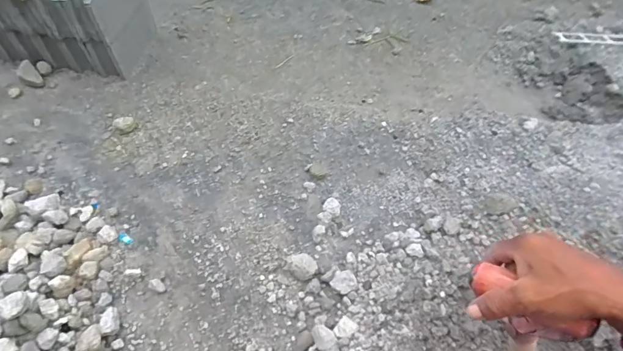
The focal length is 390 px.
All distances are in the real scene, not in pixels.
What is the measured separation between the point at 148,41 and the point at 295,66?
2.668 feet

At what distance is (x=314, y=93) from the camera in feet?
6.09

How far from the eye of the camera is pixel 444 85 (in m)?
1.88

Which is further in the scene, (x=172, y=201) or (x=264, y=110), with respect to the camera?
(x=264, y=110)

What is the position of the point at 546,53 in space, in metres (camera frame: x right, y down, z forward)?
(1.124, -0.583, 1.874)

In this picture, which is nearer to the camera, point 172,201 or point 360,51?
point 172,201

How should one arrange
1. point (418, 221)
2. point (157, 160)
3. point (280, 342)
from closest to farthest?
point (280, 342), point (418, 221), point (157, 160)

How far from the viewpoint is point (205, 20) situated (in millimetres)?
2176

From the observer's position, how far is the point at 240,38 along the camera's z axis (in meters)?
2.08

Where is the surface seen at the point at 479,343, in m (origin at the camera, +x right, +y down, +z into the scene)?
(0.543, 0.541, 1.264)

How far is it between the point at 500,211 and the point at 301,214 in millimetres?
723

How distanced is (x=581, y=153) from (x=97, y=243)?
180.3 cm

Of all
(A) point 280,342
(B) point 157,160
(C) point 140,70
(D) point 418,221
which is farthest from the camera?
(C) point 140,70

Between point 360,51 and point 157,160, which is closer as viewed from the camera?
point 157,160

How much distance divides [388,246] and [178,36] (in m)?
1.57

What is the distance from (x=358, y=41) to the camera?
2.08 metres

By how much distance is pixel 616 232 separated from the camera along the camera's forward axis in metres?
1.24

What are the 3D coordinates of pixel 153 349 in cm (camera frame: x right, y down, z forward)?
(-49.6, 54.5, 122.9)

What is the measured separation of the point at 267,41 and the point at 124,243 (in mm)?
1239

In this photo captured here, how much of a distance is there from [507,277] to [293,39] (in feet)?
6.31

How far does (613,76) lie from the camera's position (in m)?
1.67

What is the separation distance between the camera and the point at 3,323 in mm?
1129

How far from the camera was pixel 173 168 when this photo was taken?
1.61 m
